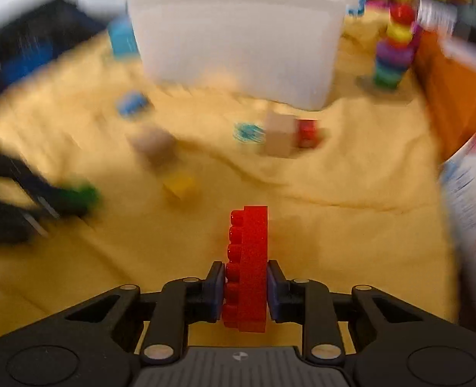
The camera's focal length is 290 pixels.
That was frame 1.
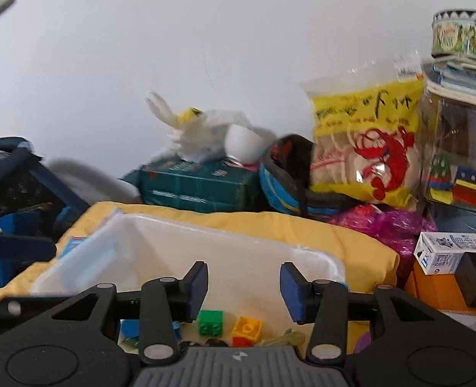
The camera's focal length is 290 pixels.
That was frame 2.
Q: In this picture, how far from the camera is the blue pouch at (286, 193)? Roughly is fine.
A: approximately 0.53 meters
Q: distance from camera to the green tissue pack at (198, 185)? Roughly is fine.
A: approximately 0.60 meters
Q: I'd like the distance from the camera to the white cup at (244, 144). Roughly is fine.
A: approximately 0.62 meters
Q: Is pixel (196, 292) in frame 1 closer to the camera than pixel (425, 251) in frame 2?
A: yes
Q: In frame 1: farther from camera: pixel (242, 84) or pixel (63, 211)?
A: pixel (242, 84)
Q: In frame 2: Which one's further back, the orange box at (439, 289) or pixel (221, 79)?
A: pixel (221, 79)
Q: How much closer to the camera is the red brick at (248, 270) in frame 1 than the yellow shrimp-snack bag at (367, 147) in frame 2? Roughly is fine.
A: 0.34 meters
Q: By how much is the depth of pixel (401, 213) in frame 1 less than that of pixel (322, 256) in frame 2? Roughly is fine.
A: 0.07 meters
